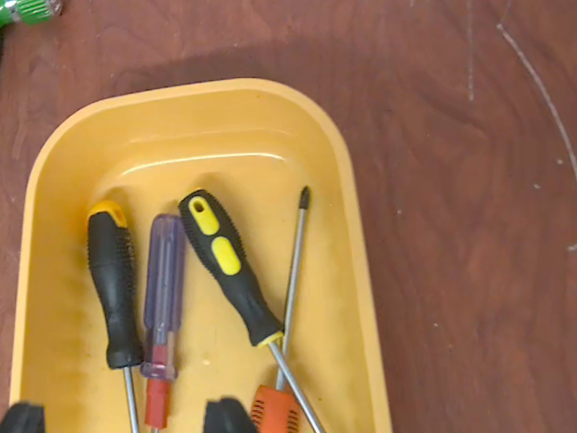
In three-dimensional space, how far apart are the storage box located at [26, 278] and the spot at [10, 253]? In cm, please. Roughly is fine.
About 9 cm, straight-line.

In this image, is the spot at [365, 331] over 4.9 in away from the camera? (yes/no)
Yes.

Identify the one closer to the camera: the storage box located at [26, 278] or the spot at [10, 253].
It looks like the storage box located at [26, 278] is nearer.

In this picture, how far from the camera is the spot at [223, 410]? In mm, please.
100 mm.

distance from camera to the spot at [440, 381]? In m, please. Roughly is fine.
Somewhere near 0.31 m.

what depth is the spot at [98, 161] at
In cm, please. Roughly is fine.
Estimated at 31 cm.

